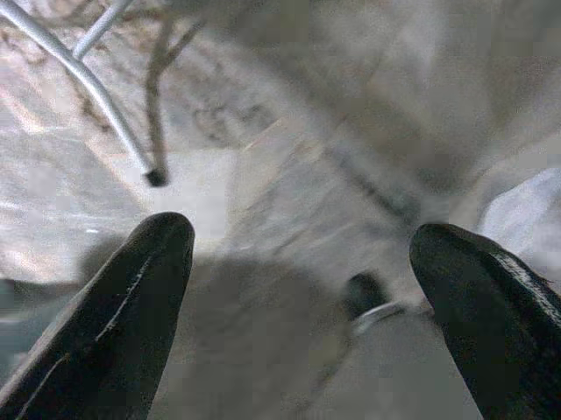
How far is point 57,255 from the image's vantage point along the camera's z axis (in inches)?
27.04

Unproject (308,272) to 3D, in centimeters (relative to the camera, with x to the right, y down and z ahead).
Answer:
(4.8, 11.7, 66.3)

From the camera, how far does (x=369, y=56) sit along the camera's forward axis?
0.68 meters

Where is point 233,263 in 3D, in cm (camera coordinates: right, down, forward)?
(-9.1, 10.2, 67.3)

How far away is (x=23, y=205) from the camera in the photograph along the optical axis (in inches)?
27.39

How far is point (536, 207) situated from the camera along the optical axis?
64.1cm

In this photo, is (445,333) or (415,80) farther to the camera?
(415,80)

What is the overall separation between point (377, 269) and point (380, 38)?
0.44 metres

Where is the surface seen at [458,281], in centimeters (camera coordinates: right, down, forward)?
(4.0, 1.6, 8.0)

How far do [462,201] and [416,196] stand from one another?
0.280ft

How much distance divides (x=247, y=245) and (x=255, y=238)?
0.02 m

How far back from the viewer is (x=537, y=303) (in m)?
0.06

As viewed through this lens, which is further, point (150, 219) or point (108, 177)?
point (108, 177)

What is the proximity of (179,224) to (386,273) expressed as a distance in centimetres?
60.8

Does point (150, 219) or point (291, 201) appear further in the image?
point (291, 201)

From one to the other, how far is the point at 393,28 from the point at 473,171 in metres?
0.32

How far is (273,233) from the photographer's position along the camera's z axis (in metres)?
0.67

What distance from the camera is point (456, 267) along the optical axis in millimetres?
82

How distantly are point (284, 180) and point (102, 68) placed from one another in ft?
1.39

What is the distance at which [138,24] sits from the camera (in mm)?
705

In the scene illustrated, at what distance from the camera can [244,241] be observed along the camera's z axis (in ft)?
2.21
